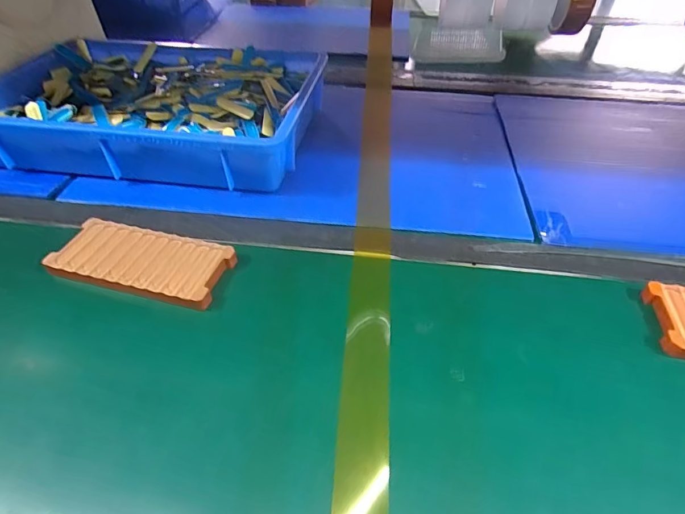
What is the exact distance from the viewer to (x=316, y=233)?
0.473 meters

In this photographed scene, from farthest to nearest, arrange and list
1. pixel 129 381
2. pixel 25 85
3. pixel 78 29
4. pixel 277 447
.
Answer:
pixel 78 29
pixel 25 85
pixel 129 381
pixel 277 447

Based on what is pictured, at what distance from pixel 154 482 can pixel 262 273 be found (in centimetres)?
20.1

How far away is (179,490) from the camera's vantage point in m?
0.287

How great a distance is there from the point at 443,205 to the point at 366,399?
0.304 metres

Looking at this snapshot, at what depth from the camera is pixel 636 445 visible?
1.013 feet

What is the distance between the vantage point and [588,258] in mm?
442

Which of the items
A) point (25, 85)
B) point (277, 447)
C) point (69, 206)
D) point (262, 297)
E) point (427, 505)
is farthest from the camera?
point (25, 85)

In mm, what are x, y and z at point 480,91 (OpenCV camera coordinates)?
(252, -301, 781)

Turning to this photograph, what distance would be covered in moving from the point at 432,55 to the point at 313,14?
0.352 m

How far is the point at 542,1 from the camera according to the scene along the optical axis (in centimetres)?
58.2

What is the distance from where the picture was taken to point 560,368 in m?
0.351

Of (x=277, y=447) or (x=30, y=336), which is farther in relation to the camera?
(x=30, y=336)

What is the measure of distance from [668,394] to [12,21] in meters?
0.967

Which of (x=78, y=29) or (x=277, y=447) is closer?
(x=277, y=447)

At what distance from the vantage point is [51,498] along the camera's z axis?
282 millimetres

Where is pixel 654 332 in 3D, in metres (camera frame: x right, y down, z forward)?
(0.273, 0.067, 0.376)

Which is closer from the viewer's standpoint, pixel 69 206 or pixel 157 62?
pixel 69 206

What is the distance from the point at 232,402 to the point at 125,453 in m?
0.079

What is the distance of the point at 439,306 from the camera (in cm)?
39.9

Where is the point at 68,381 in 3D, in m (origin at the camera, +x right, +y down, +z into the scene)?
(-0.218, 0.099, 0.342)

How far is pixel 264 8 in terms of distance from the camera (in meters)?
1.177

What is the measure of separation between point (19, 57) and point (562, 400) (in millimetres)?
891
